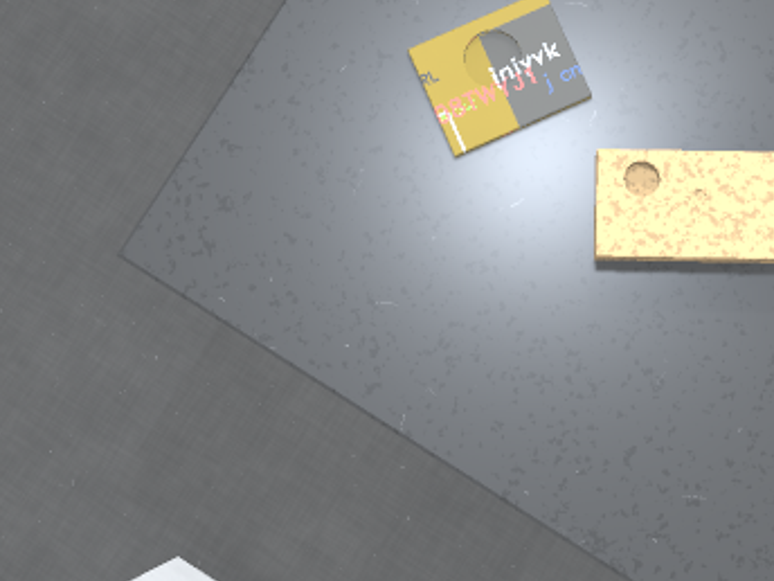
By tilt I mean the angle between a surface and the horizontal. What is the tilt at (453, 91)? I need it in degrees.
0
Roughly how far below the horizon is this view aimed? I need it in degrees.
84
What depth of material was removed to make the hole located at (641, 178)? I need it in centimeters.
1.2
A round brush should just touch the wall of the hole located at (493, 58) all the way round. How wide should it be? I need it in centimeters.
2.8
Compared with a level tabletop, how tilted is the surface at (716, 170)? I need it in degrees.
0
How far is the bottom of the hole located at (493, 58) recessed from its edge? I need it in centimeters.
0.5
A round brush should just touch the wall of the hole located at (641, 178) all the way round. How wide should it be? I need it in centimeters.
1.7
